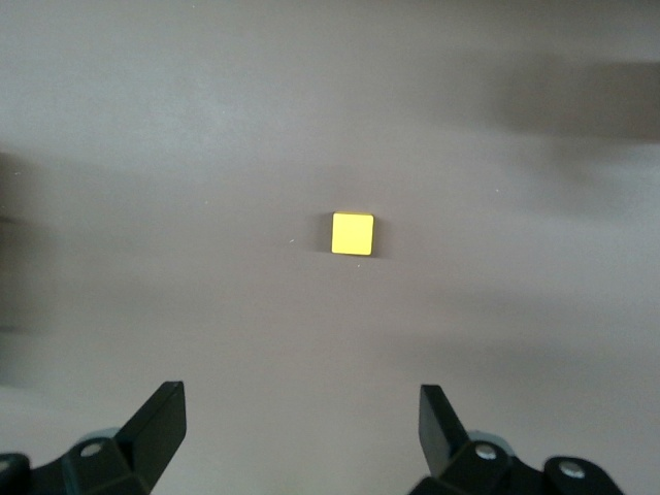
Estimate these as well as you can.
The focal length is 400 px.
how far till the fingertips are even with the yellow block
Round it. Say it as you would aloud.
thirty-five centimetres

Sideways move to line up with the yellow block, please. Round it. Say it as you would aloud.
right: four centimetres

